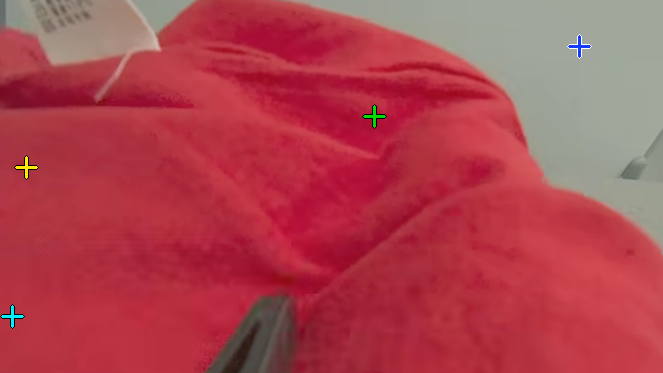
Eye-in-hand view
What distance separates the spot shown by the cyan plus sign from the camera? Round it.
10 cm
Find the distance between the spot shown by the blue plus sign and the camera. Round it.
80 cm
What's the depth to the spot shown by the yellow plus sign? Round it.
12 cm
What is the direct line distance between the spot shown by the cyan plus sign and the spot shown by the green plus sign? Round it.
8 cm
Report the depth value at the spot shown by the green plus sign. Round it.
14 cm
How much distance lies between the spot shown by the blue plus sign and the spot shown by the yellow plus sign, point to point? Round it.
81 cm
